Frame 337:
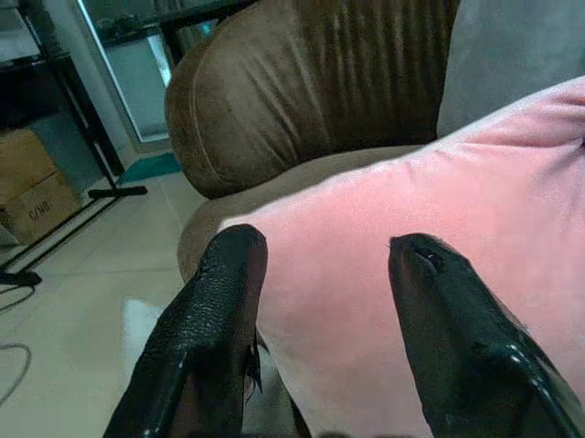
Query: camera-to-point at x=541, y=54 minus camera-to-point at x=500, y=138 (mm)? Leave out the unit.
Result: 196
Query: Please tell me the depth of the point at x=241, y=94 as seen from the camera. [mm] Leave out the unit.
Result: 707
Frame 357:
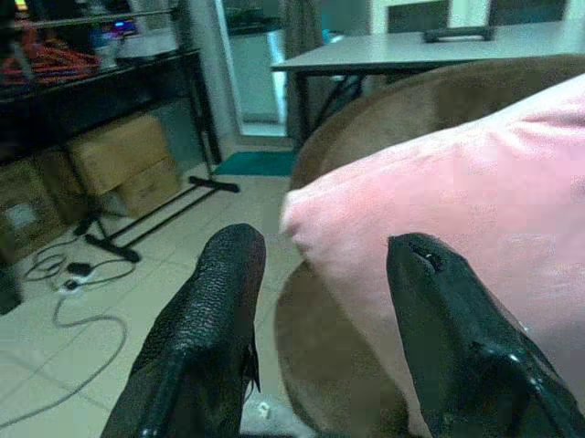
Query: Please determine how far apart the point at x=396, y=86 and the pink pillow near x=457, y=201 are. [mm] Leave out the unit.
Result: 638
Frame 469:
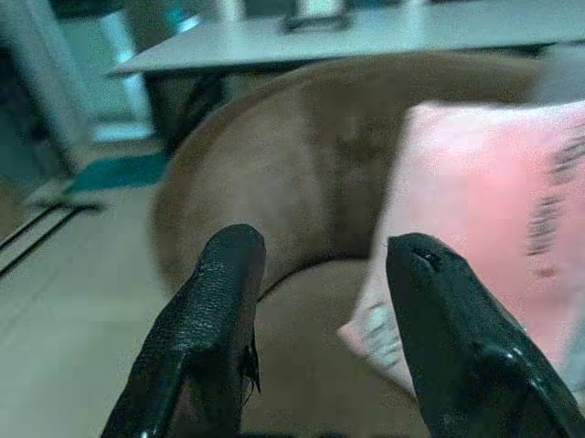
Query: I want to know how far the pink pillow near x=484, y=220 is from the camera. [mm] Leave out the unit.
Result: 407
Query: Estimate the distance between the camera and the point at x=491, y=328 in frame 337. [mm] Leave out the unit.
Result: 63
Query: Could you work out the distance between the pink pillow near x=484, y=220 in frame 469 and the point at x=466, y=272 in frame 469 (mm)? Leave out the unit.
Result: 374
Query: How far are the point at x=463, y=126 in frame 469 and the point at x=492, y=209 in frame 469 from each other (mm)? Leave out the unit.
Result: 119
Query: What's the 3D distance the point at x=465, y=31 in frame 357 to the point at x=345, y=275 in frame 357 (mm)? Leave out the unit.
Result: 1091
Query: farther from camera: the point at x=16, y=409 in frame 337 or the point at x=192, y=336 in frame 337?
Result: point at x=16, y=409 in frame 337
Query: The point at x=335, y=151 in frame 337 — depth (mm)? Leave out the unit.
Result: 827
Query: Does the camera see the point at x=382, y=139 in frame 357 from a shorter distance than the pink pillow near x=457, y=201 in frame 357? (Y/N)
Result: N
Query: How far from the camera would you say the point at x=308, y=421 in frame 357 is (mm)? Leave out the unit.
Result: 576
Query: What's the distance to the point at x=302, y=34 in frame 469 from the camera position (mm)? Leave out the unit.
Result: 965
